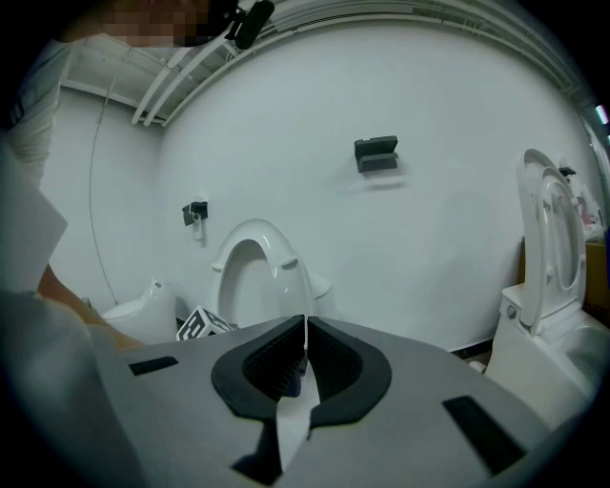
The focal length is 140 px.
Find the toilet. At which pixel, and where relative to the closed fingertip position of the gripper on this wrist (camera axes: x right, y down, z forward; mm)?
(255, 272), offset (-138, 20, 287)

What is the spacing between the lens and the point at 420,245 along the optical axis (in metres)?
0.503

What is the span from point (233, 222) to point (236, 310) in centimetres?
54.4

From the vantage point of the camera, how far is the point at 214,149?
0.806 m

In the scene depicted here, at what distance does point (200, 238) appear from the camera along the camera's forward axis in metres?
0.889

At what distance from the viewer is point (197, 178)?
2.866 feet

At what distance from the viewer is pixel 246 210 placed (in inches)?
29.33

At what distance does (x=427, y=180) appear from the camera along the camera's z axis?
1.544 feet

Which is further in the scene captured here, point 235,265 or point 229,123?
point 229,123

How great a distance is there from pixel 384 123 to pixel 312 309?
2.665 feet

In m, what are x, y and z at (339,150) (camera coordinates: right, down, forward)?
(0.148, -0.437, 0.573)

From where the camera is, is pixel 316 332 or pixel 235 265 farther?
pixel 235 265

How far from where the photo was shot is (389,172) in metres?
0.519

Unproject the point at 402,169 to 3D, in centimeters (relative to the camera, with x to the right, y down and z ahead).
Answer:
(40.3, -32.7, 50.0)

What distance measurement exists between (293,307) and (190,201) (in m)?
1.165

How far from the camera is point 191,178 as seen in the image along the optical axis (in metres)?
0.903

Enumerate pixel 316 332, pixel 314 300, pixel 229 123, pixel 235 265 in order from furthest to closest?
pixel 229 123 → pixel 235 265 → pixel 314 300 → pixel 316 332

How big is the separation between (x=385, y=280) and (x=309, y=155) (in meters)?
0.661
